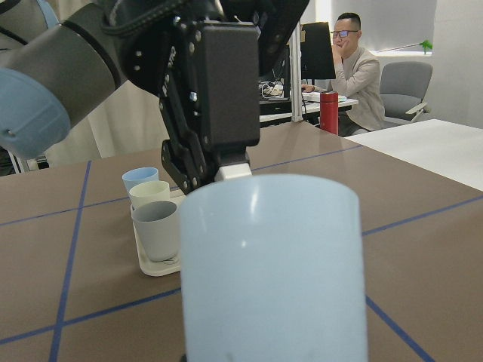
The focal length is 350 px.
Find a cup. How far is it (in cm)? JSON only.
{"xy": [158, 237], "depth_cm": 56.0}
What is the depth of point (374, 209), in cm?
68.6
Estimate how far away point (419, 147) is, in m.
1.283
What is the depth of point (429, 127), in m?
1.498
